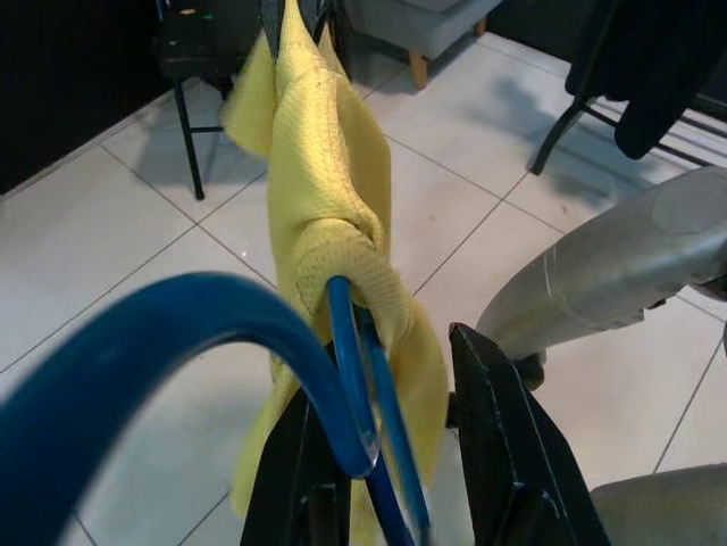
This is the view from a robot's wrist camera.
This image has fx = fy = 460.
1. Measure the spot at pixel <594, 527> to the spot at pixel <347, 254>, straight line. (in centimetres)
roughly 6.2 cm
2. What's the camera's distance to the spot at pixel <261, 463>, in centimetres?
roughly 7.4 cm
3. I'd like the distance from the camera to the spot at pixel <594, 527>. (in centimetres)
roughly 6.2 cm
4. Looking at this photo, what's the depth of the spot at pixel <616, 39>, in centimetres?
roughly 94.6 cm
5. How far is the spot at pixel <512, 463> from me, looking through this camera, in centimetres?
roughly 6.9 cm
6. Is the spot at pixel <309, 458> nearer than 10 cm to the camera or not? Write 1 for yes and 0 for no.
1
